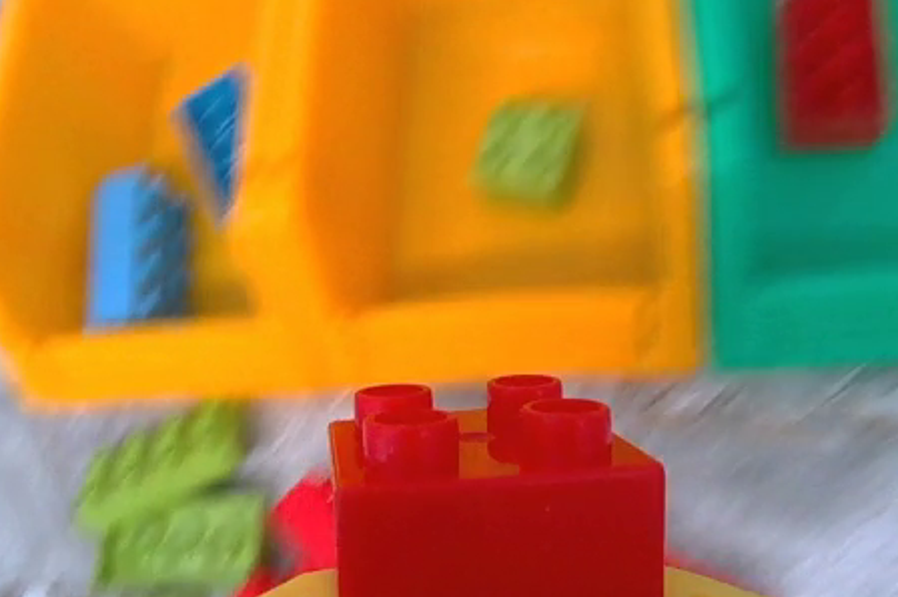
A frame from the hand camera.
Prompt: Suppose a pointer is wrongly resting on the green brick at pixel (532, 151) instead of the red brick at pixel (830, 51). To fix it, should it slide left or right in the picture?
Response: right

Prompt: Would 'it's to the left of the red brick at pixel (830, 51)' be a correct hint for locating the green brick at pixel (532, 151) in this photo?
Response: yes

